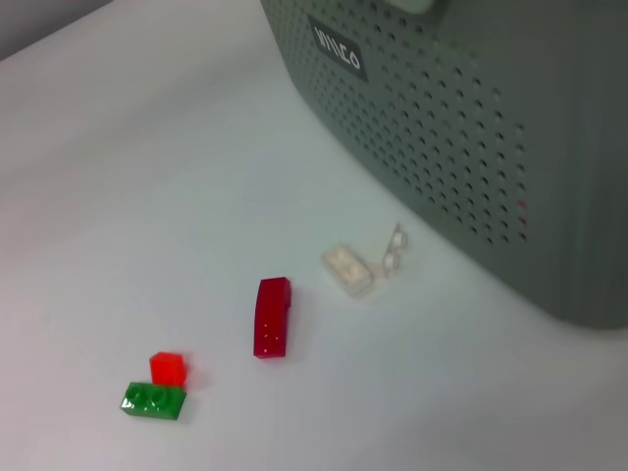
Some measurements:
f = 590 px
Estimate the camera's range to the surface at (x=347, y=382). Looks like 11.9 in.
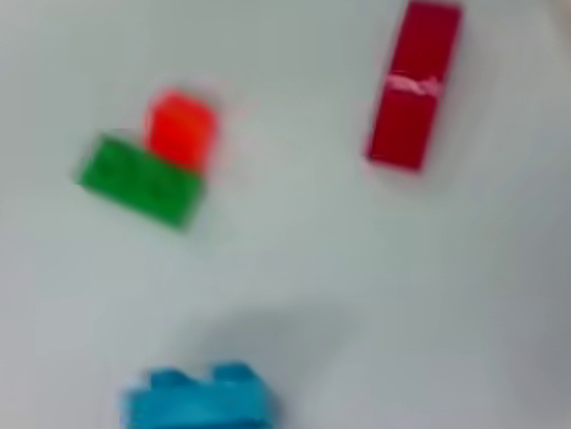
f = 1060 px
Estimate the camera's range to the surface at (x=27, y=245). Looks like 11.5 in.
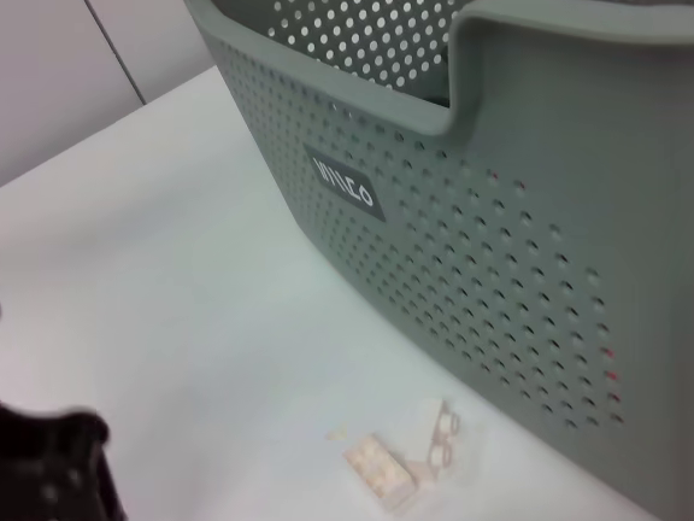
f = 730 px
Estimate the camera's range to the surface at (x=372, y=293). Looks like 13.5 in.
